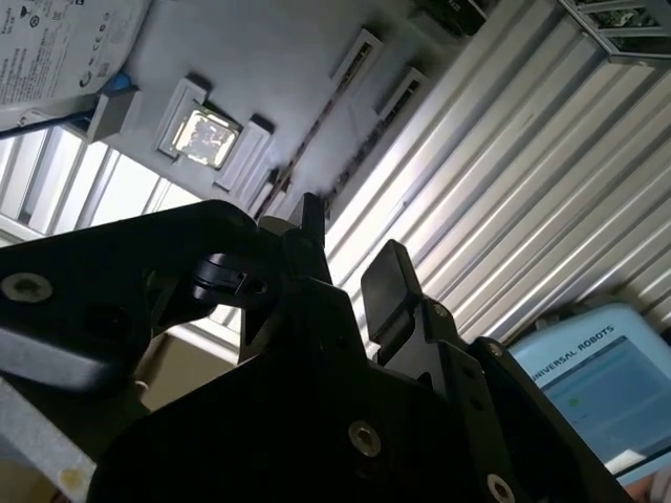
[request] Pick the nearer of the spot at column 486, row 121 and the spot at column 112, row 34.
[reply] the spot at column 112, row 34
[request] How far does the spot at column 56, row 294 lie from the point of view of this shot?
[reply] 66 mm
[request] The spot at column 410, row 231 — depth?
[reply] 325 mm
[request] Find the depth of the spot at column 206, row 114.
[reply] 270 mm
[request] Measure the spot at column 206, row 114 to the spot at column 486, row 121, straight line.
[reply] 190 mm
[request] Need depth of the spot at column 324, row 88 from the camera.
[reply] 269 mm
